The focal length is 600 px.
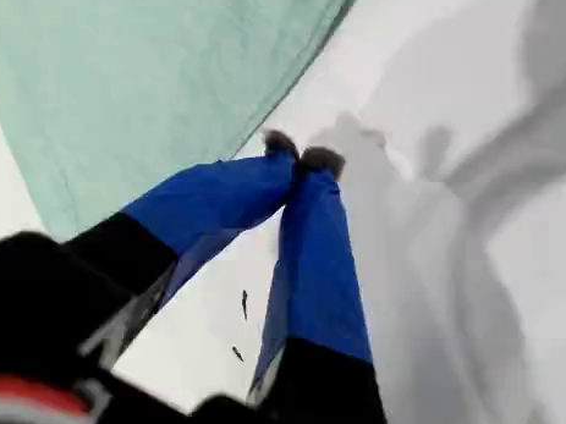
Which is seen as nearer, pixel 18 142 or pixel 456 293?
pixel 456 293

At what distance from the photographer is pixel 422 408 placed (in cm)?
19.9

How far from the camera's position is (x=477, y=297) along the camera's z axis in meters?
0.183

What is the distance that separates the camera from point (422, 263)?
19.4 cm

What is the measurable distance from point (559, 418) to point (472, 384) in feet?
0.085

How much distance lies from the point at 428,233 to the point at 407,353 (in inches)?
1.66

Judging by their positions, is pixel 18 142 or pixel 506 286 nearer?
pixel 506 286

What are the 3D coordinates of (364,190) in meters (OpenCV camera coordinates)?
(0.028, -0.008, 0.204)

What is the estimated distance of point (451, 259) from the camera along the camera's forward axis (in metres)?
0.187

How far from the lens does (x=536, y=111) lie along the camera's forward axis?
0.166 m

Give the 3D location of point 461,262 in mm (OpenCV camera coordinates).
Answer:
(55, 16, 185)

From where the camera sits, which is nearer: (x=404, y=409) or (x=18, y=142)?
(x=404, y=409)

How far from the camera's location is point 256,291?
0.819 feet

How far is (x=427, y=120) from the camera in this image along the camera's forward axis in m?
0.188

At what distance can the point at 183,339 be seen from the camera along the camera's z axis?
11.18 inches

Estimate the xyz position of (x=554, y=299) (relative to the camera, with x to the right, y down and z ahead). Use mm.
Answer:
(76, 25, 169)

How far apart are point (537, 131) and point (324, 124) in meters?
0.073

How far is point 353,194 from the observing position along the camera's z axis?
0.207 m

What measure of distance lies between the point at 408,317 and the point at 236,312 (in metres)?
0.087

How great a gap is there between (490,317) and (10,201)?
321mm

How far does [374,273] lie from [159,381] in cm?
14.6
